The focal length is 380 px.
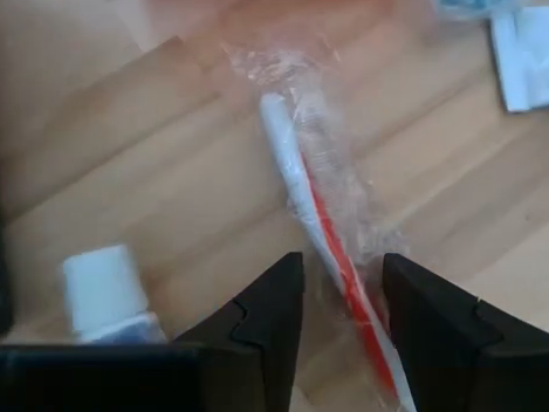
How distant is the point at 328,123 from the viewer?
116 mm

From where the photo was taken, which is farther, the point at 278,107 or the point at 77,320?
the point at 278,107

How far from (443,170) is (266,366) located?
0.081 metres

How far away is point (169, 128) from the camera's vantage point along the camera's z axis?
118 millimetres

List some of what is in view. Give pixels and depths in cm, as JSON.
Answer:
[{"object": "wrapped red-and-white toothbrush", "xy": [324, 244], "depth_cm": 10.6}, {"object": "table", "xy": [167, 169], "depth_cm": 11.6}]

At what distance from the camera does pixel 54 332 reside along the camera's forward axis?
0.356 ft

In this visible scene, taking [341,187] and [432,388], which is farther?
[341,187]

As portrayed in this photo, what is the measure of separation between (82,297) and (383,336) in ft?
0.255

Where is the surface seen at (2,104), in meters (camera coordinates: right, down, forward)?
(-0.081, -0.030, 0.121)

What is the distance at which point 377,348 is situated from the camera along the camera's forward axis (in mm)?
103

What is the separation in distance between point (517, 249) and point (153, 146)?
11.4 cm

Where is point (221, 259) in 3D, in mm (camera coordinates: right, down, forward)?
(-15, 15, 110)

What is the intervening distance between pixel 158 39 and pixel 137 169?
0.043 meters

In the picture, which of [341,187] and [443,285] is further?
[341,187]

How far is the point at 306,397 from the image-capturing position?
0.103m

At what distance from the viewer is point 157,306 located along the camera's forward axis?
0.109 metres

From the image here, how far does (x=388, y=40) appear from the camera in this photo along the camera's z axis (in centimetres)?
12.0

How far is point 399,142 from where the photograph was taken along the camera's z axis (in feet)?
0.375
